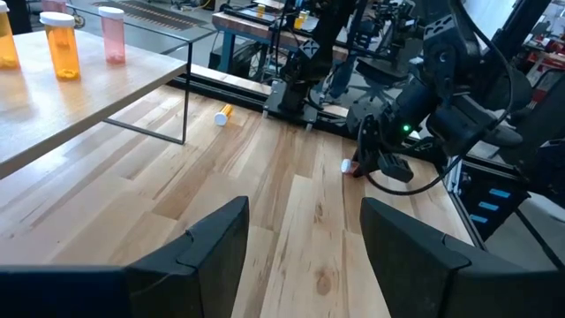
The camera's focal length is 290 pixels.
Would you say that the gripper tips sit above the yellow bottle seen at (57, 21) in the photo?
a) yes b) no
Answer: b
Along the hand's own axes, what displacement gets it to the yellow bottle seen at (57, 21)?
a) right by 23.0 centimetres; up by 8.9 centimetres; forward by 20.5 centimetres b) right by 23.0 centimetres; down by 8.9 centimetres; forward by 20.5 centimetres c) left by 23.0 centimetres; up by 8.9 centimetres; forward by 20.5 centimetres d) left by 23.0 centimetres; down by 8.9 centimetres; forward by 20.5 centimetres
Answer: c
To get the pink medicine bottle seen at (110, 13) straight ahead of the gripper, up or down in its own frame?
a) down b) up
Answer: b
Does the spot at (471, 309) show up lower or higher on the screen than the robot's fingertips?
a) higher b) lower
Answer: b
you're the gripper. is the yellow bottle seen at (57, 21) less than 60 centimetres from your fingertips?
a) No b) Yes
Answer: b
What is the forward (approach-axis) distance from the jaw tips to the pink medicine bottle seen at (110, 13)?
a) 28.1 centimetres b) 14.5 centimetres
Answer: a
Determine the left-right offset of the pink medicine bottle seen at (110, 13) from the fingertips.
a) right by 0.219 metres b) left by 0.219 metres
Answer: b
